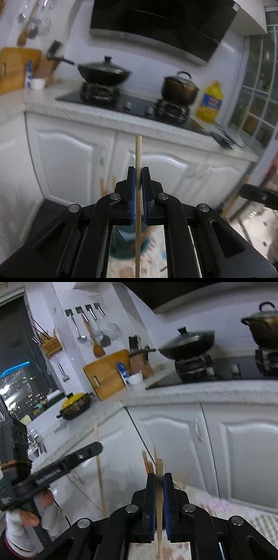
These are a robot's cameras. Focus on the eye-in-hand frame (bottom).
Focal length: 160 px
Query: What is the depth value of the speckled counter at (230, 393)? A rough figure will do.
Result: I'd say 38 centimetres.
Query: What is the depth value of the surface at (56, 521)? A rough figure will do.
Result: I'd say 17 centimetres.
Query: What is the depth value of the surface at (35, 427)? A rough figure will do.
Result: I'd say 99 centimetres.
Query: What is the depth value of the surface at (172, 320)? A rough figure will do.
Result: I'd say 91 centimetres.
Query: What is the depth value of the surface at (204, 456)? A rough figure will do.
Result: I'd say 64 centimetres.
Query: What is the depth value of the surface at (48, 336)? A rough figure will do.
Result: I'd say 94 centimetres.
